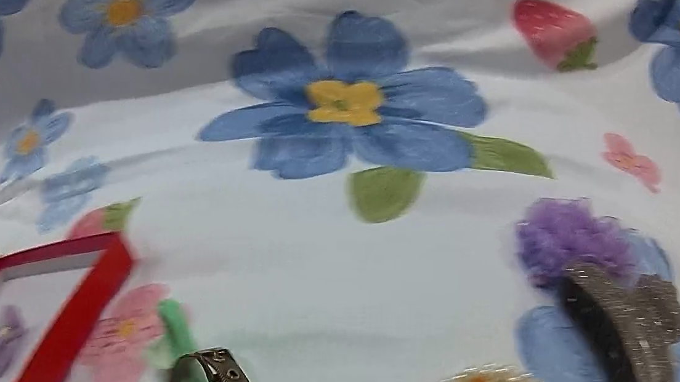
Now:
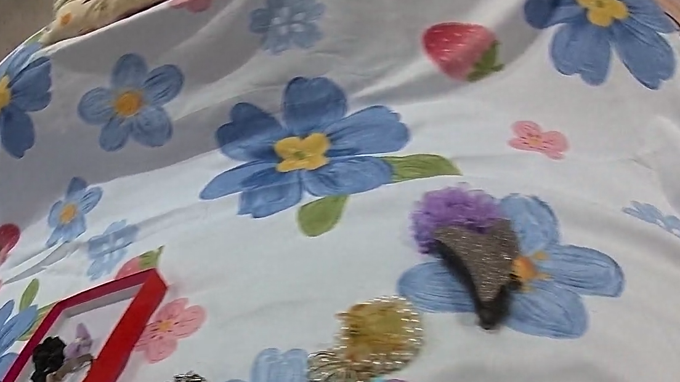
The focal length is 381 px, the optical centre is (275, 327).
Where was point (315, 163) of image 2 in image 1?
[362, 120]
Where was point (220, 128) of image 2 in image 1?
[239, 55]
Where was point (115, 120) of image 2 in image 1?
[104, 29]
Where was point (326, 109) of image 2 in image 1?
[380, 57]
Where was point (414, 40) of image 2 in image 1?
[503, 6]
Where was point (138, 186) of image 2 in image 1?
[119, 115]
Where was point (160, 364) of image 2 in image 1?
out of view
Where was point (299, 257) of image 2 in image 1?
[353, 253]
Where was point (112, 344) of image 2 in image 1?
[43, 354]
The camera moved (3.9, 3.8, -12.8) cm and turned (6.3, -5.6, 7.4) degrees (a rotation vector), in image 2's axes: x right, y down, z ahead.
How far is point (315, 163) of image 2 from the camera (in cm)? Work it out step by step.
In image 1: (362, 120)
Lens distortion: too large to triangulate
Depth by eye ≈ 45.6 cm
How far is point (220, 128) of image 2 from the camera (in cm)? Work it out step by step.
In image 1: (239, 55)
Lens distortion: too large to triangulate
Depth by eye ≈ 50.8 cm
